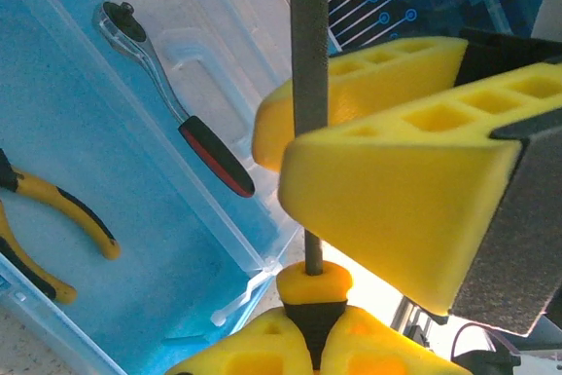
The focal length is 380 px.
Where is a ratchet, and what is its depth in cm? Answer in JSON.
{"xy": [172, 99], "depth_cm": 24.9}
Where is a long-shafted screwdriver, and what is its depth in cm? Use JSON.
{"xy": [310, 59], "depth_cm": 7.3}
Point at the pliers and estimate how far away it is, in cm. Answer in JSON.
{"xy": [71, 207], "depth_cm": 24.7}
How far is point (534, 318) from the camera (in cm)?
8.4
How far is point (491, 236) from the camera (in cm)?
6.5
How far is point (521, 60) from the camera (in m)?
0.111
